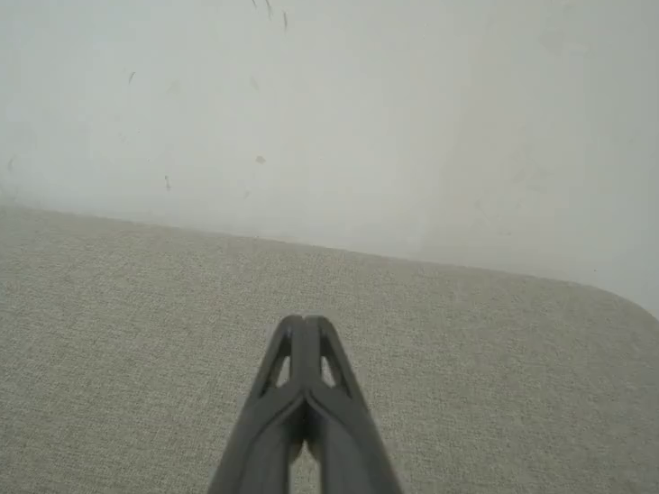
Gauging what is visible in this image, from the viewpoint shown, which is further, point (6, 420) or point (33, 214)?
point (33, 214)

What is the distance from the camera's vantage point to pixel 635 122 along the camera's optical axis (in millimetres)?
473

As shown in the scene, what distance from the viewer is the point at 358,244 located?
0.589 meters

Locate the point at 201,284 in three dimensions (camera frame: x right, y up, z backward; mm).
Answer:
(-107, -31, -367)

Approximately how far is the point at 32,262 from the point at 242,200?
26.4 cm

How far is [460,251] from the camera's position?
0.578 meters

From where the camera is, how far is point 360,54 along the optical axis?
471 millimetres

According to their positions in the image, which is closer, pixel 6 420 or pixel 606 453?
pixel 6 420

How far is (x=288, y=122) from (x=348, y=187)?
105mm

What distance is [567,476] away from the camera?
0.255 m

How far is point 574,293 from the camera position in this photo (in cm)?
45.5

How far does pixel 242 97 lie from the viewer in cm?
50.7

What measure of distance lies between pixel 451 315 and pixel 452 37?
10.82 inches

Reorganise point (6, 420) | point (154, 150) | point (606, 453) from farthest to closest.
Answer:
point (154, 150) > point (606, 453) > point (6, 420)

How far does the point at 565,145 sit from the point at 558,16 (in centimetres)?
12.9

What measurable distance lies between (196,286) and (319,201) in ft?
0.787

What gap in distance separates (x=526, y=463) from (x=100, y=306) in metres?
0.305

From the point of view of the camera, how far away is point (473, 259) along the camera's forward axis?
580 mm

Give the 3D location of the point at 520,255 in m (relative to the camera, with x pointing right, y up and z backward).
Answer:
(0.237, -0.011, -0.569)

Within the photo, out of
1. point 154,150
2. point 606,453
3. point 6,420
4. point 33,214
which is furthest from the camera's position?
point 154,150

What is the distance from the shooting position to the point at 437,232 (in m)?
0.566

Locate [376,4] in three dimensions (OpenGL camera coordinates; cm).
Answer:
(4.4, 23.5, -44.6)

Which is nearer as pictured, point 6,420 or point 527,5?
point 6,420
